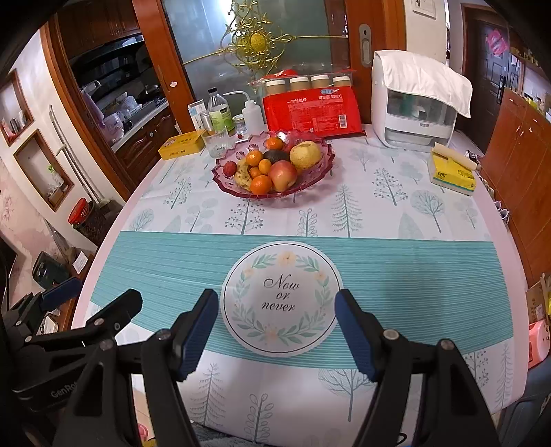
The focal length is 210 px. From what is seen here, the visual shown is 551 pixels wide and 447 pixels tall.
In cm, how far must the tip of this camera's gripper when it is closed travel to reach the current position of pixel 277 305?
20.7

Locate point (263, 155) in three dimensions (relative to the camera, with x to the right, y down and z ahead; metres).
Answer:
(-0.031, -0.193, 0.471)

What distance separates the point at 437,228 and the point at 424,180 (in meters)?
0.16

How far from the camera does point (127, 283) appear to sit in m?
0.39

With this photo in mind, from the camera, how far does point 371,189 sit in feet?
1.43

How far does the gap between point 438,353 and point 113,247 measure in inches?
26.68

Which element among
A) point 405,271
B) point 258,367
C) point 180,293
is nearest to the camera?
point 258,367

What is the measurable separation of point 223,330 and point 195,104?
792 millimetres

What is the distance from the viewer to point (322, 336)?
28.2cm

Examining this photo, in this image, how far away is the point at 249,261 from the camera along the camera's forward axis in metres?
0.38

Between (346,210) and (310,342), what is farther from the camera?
(346,210)

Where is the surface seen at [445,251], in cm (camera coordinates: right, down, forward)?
(33.3, 3.0, 31.4)

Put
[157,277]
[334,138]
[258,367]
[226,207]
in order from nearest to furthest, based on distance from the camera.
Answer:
[258,367], [157,277], [226,207], [334,138]

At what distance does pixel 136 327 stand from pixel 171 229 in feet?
0.80

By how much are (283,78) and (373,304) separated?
0.60 m

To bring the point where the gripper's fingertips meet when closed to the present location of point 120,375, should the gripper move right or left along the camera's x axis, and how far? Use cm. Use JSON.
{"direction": "left", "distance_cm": 7.2}

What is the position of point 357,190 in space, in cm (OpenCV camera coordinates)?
(18.3, -10.4, 44.0)

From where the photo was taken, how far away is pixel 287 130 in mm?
516

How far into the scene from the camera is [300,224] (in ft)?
1.34

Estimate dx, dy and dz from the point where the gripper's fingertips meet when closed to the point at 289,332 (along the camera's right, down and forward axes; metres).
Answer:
(0.019, 0.109, 0.165)

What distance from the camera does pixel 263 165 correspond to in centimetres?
45.5

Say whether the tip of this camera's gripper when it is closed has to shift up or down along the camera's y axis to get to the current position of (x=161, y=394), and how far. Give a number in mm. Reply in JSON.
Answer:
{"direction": "down", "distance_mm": 17}

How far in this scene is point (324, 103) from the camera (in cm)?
49.7

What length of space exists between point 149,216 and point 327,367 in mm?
552

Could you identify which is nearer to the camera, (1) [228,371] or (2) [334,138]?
(1) [228,371]

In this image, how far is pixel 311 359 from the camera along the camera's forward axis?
10.40 inches

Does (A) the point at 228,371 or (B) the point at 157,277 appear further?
(B) the point at 157,277
